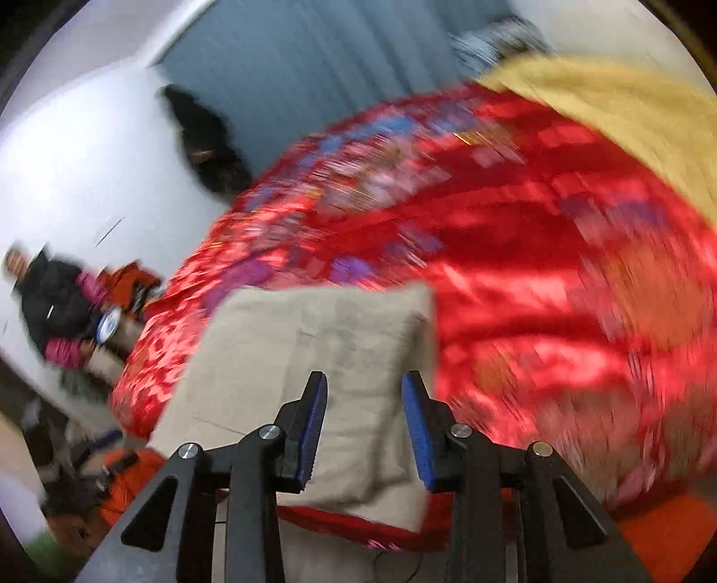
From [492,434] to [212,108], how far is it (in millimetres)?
2991

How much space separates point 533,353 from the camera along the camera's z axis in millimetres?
158

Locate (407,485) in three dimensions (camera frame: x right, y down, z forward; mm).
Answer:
(29, 111, 145)

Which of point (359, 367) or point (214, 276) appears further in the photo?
point (214, 276)

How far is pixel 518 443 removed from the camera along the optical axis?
12.8 centimetres

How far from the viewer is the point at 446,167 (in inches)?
16.01

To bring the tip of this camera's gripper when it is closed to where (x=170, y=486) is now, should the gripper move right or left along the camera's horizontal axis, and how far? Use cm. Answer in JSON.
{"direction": "left", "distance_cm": 5.6}

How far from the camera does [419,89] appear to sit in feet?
5.420

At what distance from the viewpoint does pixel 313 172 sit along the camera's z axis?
740 mm

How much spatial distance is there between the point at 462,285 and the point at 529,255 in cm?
7.0

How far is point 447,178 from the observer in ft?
1.228

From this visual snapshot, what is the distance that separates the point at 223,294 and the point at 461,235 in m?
0.396

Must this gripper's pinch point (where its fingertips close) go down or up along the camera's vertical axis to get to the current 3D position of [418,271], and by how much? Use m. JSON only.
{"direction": "up", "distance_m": 0.071}

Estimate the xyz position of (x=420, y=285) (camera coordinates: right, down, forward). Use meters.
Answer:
(0.054, -0.019, 0.244)

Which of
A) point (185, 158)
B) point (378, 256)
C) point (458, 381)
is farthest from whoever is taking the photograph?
point (185, 158)

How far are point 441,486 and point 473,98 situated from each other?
1083mm

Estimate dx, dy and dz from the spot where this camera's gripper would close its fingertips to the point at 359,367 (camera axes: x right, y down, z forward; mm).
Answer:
(-2, 10, 83)

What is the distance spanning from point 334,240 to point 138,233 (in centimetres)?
206.3

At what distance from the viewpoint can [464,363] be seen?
180 millimetres

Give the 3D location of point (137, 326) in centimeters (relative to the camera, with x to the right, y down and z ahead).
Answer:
(-98.8, 8.5, 93.4)

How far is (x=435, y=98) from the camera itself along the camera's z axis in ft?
3.020

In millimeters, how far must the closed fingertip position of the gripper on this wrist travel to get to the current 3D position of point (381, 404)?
64

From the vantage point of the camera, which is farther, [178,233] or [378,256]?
[178,233]

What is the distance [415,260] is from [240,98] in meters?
2.648

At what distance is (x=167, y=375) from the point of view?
37.7 cm

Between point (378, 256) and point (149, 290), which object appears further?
point (149, 290)

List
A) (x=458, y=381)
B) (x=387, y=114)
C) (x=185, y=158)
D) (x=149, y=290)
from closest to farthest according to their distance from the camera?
(x=458, y=381) < (x=387, y=114) < (x=149, y=290) < (x=185, y=158)
